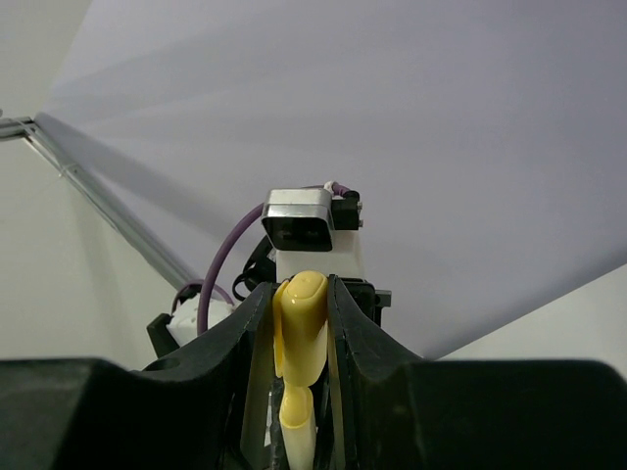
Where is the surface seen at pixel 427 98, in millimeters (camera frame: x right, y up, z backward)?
(169, 210, -580)

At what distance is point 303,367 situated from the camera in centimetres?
14.1

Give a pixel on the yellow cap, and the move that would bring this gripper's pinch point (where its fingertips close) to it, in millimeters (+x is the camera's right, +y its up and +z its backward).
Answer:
(302, 324), offset (1, -10, 19)

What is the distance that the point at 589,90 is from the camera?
20.29 inches

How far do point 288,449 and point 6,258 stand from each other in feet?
2.991

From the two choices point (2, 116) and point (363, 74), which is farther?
point (2, 116)

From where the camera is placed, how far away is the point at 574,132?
1.772ft

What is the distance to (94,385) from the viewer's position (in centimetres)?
3.5

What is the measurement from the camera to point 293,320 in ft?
0.424

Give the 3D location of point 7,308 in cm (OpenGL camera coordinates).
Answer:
(-66.3, -15.3, -82.3)

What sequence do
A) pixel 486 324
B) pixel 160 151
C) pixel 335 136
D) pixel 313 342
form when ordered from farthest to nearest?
pixel 160 151, pixel 486 324, pixel 335 136, pixel 313 342

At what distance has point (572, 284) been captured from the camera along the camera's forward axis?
62.6 centimetres

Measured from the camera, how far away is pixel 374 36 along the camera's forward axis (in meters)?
0.564

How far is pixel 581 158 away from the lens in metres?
0.551

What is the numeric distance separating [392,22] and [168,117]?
431mm

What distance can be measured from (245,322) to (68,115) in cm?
90.1

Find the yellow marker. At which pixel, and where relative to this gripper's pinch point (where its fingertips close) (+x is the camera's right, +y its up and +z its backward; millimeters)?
(296, 431), offset (-3, -64, -17)

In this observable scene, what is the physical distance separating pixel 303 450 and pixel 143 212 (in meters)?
0.781

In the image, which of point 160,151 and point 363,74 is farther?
point 160,151
